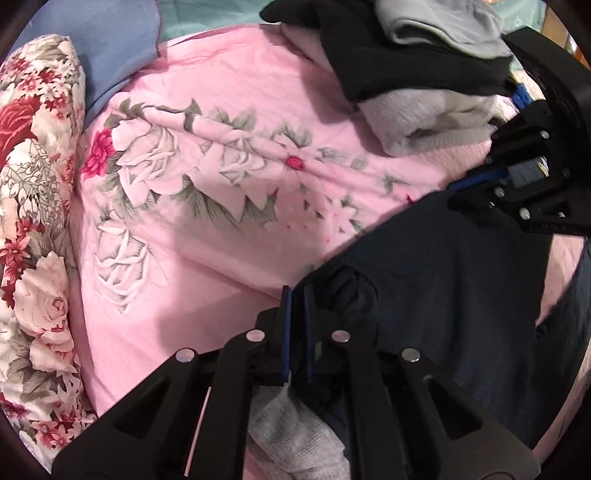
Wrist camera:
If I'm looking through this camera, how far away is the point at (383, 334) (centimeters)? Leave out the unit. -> 11.1
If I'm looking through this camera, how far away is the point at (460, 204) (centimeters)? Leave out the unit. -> 14.0
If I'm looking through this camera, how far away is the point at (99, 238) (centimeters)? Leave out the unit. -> 12.9
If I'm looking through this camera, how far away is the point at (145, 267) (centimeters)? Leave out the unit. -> 12.9
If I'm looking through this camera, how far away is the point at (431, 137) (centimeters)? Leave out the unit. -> 17.0
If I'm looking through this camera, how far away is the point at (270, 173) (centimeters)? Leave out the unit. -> 15.7
